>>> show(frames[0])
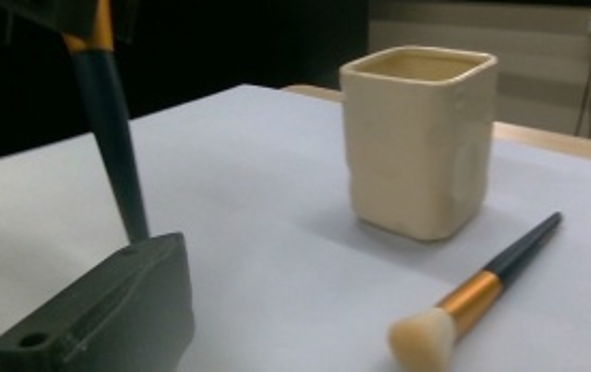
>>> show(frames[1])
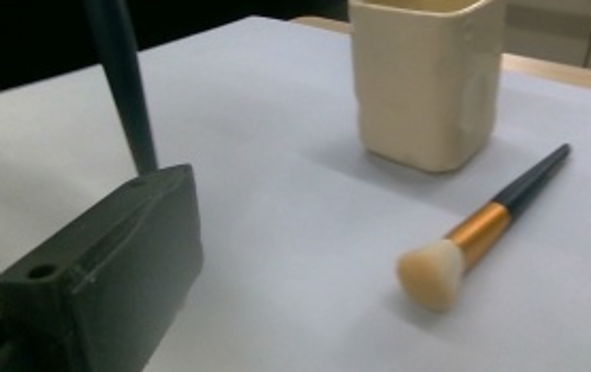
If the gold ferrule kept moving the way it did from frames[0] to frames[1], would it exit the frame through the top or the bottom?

the top

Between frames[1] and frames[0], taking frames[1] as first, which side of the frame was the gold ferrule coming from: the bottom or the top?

the top

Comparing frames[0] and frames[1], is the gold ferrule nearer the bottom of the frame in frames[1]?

no

